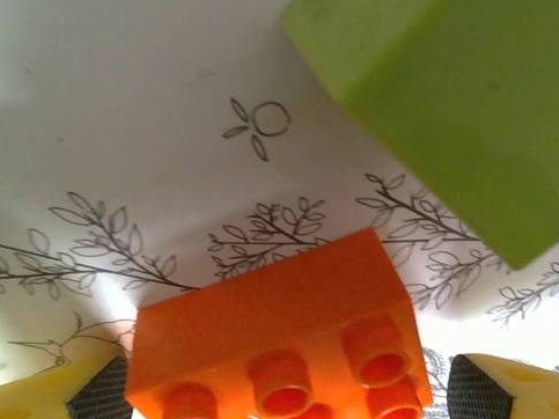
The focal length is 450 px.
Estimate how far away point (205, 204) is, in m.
0.075
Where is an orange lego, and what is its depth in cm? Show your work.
Pixel: (257, 366)
Opposite edges: (145, 415), (414, 319)
Size in the image = √((414 - 145)² + (415 - 319)²) = 286 px
Physical size ≈ 4.7 cm
Distance = focal length × physical size / size in the image = 450 × 4.7 / 286 = 7.4 cm
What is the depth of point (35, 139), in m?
0.065
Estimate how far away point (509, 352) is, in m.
0.114
